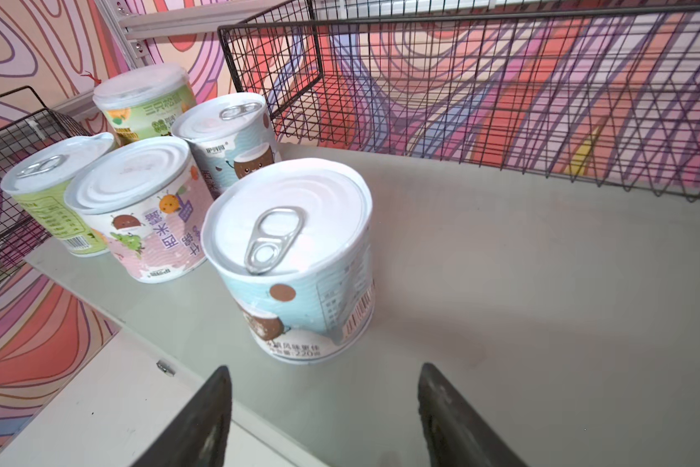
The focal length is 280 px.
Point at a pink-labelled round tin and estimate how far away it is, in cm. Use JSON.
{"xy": [140, 196], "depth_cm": 15.4}
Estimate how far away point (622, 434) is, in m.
0.10
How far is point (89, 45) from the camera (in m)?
0.51
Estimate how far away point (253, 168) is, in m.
0.21
